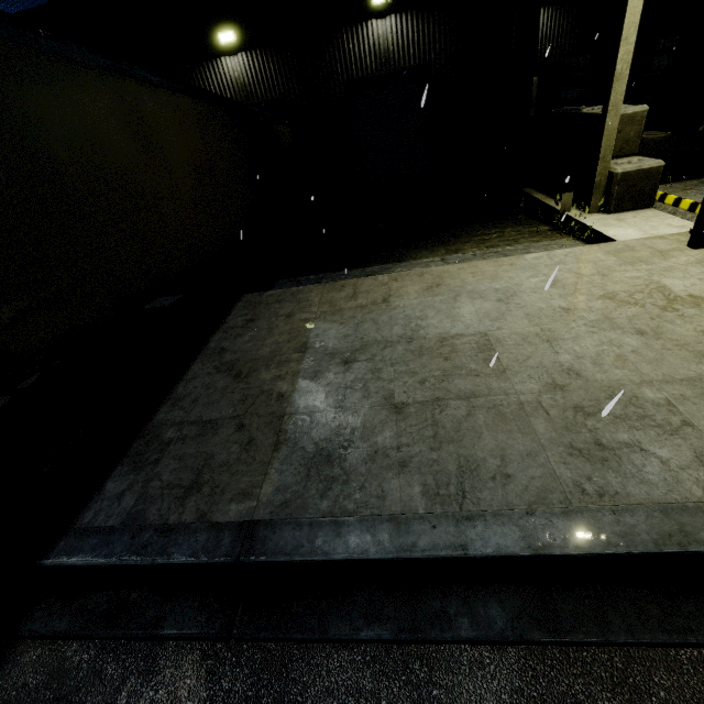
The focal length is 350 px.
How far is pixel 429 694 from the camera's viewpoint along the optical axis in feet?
6.86

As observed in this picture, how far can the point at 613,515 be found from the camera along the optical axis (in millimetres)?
2465

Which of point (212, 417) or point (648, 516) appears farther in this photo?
point (212, 417)

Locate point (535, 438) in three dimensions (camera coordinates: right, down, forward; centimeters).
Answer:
(163, 77, 314)

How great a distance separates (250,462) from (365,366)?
1.79 meters

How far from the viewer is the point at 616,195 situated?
7.90m

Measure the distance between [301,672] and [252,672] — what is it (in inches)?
13.3

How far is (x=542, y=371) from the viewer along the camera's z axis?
3.84 meters

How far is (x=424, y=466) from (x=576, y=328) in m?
2.83

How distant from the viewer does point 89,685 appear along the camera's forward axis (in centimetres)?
242

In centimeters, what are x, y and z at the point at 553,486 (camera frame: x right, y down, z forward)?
(157, 105, 274)

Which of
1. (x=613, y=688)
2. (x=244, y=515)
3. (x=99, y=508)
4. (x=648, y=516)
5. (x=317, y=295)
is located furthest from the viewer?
(x=317, y=295)

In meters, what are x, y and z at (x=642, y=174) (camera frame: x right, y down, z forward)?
(6.32, -3.86, 7.64)

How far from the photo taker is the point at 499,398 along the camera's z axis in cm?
361

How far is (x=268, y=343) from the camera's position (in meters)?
5.41

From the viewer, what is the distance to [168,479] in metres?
3.49

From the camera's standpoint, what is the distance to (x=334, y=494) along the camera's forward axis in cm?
302

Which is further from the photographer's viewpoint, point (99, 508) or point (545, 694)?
point (99, 508)

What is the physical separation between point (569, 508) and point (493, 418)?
101 cm

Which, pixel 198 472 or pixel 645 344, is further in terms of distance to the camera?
pixel 645 344

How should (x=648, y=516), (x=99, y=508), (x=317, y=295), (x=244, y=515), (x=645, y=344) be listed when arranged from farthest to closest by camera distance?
(x=317, y=295)
(x=645, y=344)
(x=99, y=508)
(x=244, y=515)
(x=648, y=516)

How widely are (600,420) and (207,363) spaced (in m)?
4.87

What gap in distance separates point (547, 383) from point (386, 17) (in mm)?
13185
